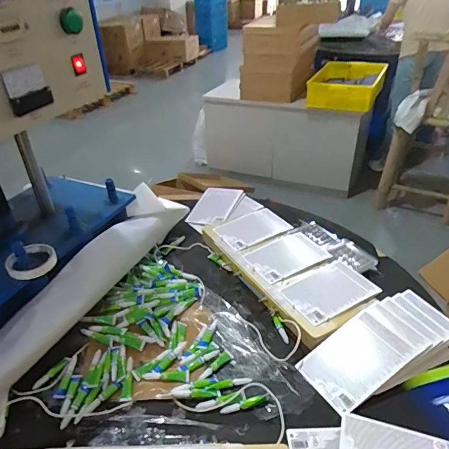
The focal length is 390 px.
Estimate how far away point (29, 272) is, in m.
0.747
